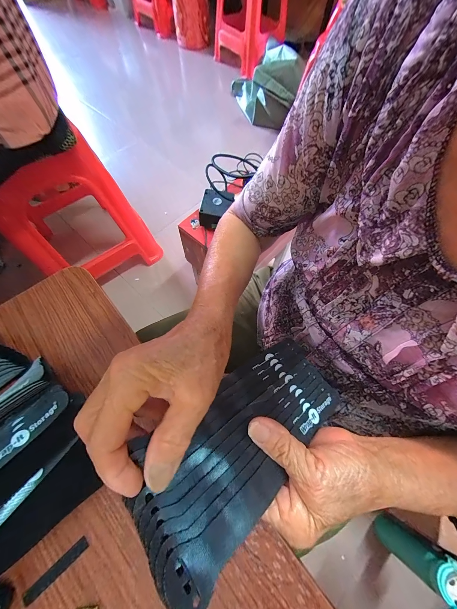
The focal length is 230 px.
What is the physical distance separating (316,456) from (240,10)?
2472 millimetres

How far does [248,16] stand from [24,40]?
5.593ft

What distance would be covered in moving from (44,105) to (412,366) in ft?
2.469

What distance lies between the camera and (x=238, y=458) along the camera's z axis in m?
0.168

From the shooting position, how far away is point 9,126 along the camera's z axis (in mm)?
408

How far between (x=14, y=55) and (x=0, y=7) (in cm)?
6.2

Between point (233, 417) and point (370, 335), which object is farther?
point (370, 335)

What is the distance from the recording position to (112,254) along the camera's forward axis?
792 millimetres

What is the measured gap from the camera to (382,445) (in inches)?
7.51

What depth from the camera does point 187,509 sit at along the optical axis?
0.143m

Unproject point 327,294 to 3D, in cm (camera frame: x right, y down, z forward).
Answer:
(9.9, -1.0, 22.8)

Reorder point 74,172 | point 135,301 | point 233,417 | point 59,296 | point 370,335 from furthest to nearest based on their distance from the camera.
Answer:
point 135,301
point 74,172
point 59,296
point 370,335
point 233,417

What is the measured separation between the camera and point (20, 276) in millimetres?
951

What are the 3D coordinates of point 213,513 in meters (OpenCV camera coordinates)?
(-0.010, 0.131, 0.142)

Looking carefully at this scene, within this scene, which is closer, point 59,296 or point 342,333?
point 342,333

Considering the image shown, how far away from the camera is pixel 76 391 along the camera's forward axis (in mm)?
242

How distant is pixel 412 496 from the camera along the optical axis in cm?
16.2

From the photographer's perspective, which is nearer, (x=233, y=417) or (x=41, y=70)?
(x=233, y=417)

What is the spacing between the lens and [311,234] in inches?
9.60

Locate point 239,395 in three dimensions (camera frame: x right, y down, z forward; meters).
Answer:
(0.010, 0.081, 0.204)

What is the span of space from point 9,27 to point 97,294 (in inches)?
19.72

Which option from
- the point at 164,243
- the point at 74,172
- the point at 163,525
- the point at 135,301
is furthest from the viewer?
the point at 164,243

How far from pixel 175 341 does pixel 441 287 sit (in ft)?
0.616
